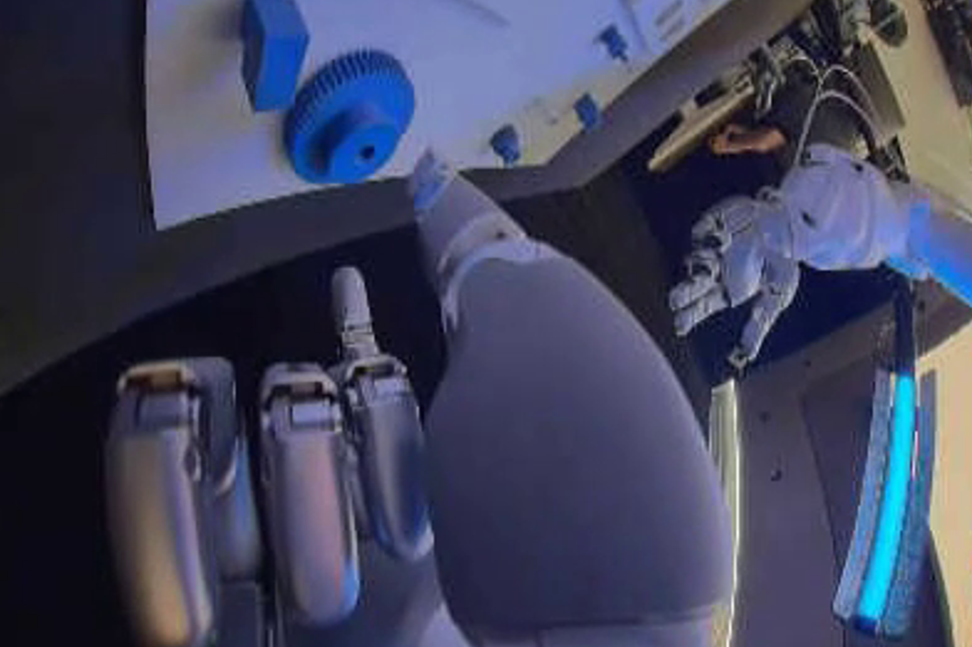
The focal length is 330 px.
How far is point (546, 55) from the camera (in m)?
0.177
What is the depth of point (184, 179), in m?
0.106
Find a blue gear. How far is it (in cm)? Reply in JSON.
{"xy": [355, 110], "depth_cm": 11.6}
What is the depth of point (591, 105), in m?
0.257
